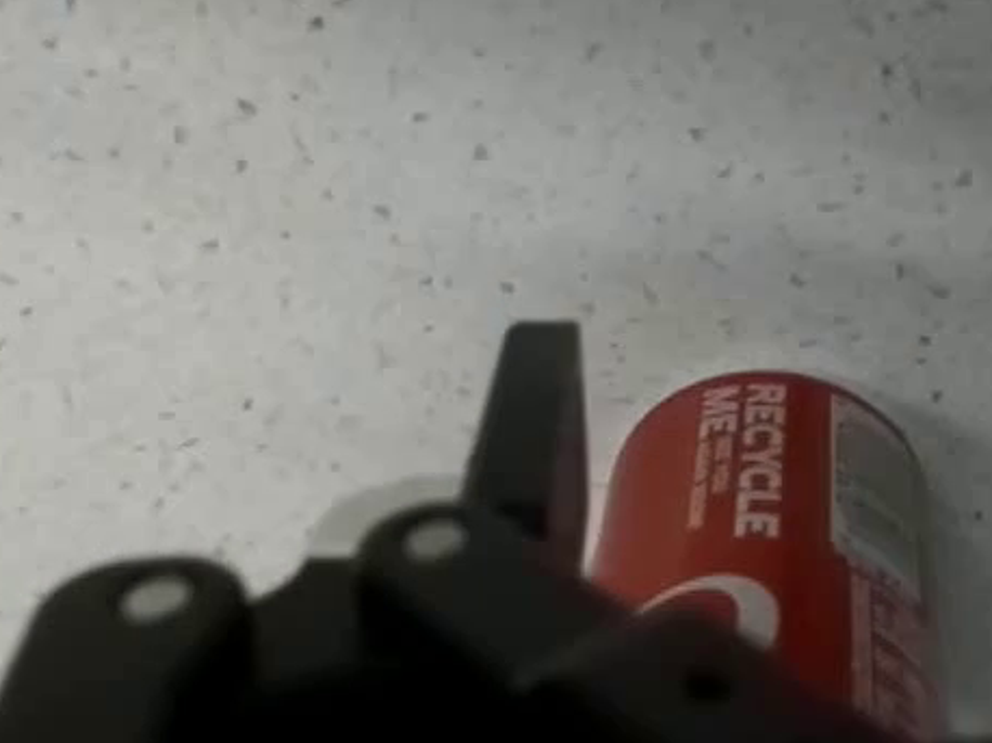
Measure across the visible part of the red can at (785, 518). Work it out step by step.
Real size ~ 5.9 cm
Endpoints: (624, 442), (932, 588)
Apparent size = sqrt((932 - 624)**2 + (588 - 442)**2) = 341 px
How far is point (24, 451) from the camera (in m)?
0.293
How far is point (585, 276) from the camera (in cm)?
27.0
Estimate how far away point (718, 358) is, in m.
0.275
